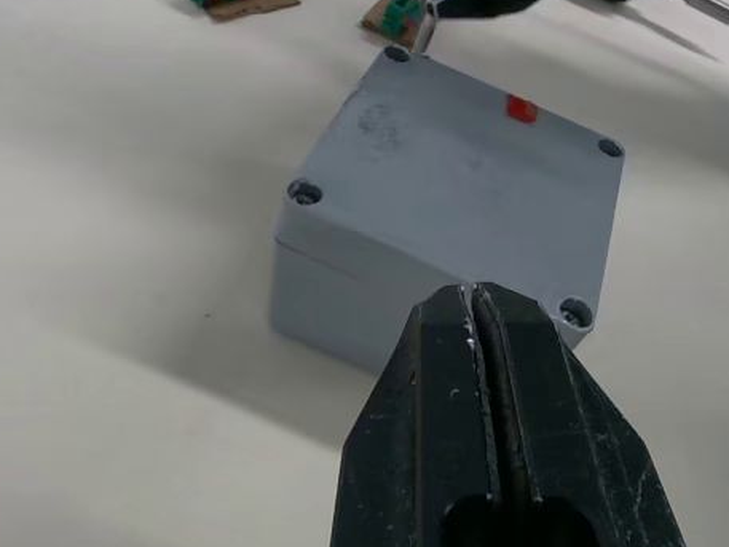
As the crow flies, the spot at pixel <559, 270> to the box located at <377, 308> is 42 mm.
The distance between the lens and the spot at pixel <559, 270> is 135 mm.
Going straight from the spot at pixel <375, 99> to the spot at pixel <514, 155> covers 37 mm.
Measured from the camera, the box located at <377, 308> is 146 mm away.
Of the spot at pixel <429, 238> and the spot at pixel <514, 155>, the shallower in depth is the spot at pixel <429, 238>.
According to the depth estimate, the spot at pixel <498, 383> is 66 mm from the camera.
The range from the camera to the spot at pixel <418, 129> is 150 mm.
